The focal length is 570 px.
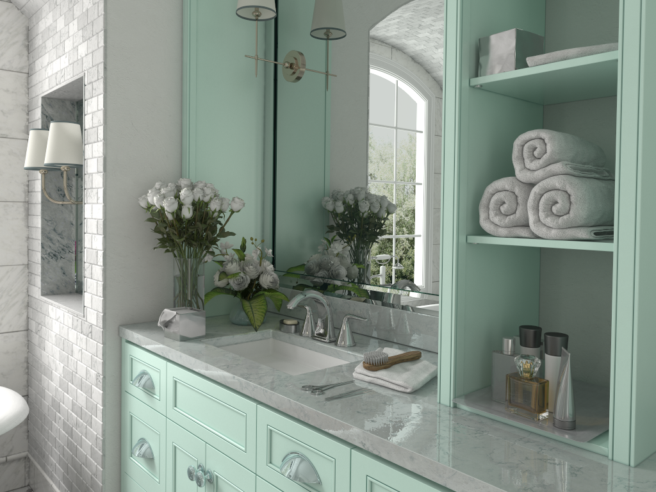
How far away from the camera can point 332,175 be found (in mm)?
2501

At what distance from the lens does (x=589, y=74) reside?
4.47 feet

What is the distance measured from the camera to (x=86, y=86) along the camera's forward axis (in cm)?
256

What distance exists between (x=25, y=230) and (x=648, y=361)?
3241 millimetres

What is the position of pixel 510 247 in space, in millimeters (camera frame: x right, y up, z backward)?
(535, -75, -1660)

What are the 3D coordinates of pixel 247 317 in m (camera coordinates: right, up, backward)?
(-0.35, -0.42, -2.50)

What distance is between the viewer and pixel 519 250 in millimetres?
1691

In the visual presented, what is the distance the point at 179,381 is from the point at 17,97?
2171 mm

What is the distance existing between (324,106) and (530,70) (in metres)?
1.28

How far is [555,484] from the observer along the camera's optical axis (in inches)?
42.5

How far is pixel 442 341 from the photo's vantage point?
4.97ft

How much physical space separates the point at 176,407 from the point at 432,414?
1061 millimetres

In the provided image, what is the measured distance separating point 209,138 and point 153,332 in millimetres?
921

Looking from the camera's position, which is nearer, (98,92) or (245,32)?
(98,92)

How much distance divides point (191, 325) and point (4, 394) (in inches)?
46.6

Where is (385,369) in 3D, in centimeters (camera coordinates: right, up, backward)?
(18, -45, -174)

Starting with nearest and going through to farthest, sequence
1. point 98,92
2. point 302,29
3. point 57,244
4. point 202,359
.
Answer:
point 202,359, point 98,92, point 302,29, point 57,244

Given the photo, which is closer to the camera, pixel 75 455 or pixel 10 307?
pixel 75 455

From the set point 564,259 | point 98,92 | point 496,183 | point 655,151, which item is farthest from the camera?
point 98,92

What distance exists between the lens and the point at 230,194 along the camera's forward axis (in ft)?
9.04

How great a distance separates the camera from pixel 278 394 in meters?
1.58

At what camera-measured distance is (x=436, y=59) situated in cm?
207

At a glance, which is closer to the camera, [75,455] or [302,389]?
[302,389]
